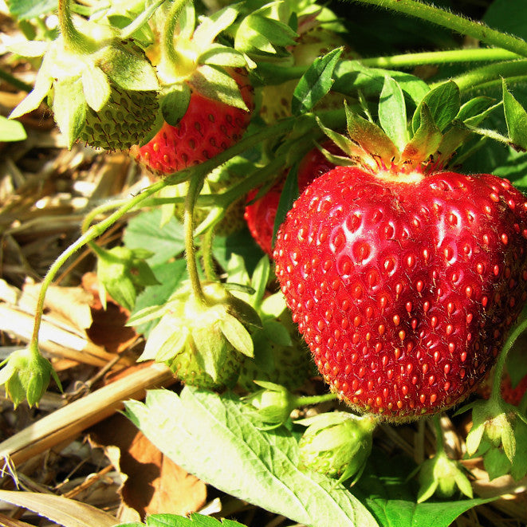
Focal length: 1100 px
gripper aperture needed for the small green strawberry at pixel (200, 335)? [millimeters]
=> 21 millimetres
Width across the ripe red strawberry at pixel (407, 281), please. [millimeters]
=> 40 millimetres
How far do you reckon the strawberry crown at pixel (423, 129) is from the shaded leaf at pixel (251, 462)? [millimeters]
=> 64 millimetres
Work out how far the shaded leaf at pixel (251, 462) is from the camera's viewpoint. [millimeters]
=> 188 millimetres
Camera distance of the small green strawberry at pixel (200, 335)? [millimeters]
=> 176 millimetres
